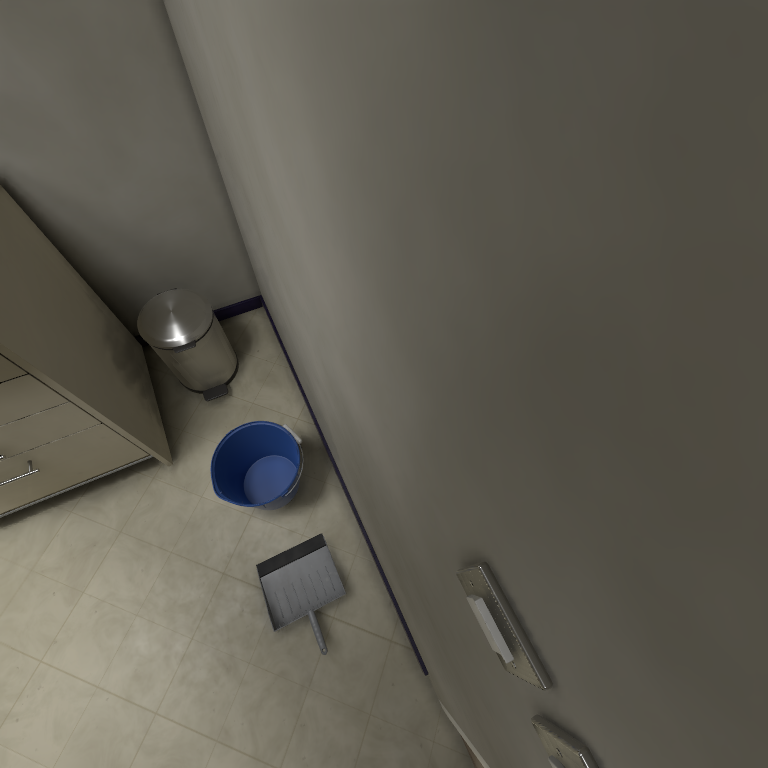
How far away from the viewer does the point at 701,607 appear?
13.0cm

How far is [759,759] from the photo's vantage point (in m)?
0.132

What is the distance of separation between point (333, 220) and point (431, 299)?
0.536 ft

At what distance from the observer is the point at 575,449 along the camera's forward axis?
15.9 cm

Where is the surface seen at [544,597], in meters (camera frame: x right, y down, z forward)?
(0.092, 0.122, 0.239)

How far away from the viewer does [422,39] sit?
150 millimetres

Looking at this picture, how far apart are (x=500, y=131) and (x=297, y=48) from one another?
21.7 cm

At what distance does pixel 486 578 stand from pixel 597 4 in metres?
0.312

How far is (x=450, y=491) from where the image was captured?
331mm

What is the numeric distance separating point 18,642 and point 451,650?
145.3cm

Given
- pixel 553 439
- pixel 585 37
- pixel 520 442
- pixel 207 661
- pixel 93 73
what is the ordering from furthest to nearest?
pixel 207 661, pixel 93 73, pixel 520 442, pixel 553 439, pixel 585 37

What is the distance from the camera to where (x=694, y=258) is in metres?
0.092

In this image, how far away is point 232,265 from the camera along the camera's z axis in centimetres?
166.0

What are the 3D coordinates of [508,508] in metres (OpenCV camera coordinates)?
(0.071, 0.071, 0.238)

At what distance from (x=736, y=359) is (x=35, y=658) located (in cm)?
185.5

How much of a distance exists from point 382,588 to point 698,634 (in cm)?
141.7

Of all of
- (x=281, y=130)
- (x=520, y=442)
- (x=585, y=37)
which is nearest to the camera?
(x=585, y=37)

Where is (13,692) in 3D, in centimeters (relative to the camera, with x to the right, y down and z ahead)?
(-110.2, 91.7, 123.8)

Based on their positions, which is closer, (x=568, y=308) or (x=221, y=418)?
(x=568, y=308)

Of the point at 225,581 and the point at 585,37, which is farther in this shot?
the point at 225,581

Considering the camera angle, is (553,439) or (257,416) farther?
(257,416)

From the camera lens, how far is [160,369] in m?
1.750

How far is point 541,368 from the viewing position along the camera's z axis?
15.9 cm
